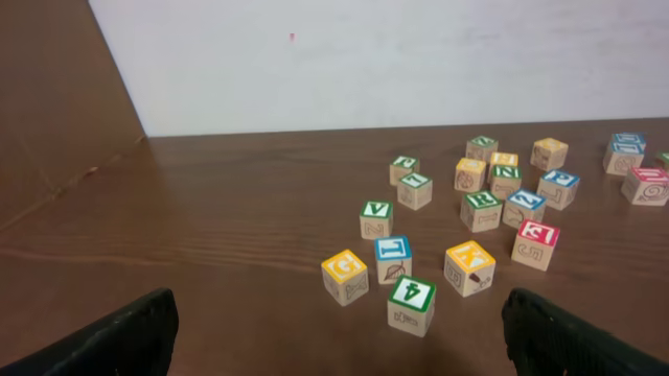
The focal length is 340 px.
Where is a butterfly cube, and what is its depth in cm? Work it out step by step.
Position in the image: (414, 291)
Endpoints: (403, 330), (419, 280)
Size in the image = √((419 - 403)² + (330 - 280)²) = 52 px
Actual size ≈ 4.0 cm
Depth = focal length · actual size / size in the image = 340 · 4.0 / 52 = 26.2 cm
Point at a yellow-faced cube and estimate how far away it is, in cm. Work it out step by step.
Position in the image: (470, 168)
Endpoints: (456, 173), (483, 177)
Size in the image = √((483 - 456)² + (177 - 173)²) = 27 px
Actual size ≈ 3.1 cm
Depth = focal length · actual size / size in the image = 340 · 3.1 / 27 = 39.0 cm
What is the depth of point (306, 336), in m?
0.273
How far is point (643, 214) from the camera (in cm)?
35.0
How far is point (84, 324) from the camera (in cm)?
30.7
